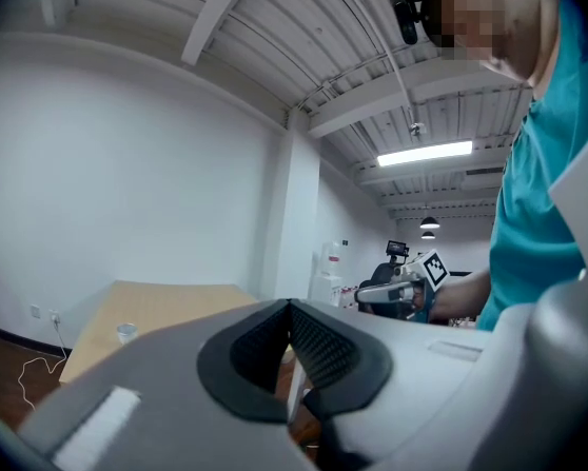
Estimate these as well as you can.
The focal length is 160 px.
Q1. Give me the depth of pixel (294, 123). Roughly is fine.
A1. Its depth is about 1.7 m.

Q2. i need the depth for pixel (399, 190)
Roughly is fine.
A2. Maybe 4.0 m.

Q3. How much distance separates the camera from pixel (384, 210)? Roughly is fine.
A3. Close to 4.9 m.

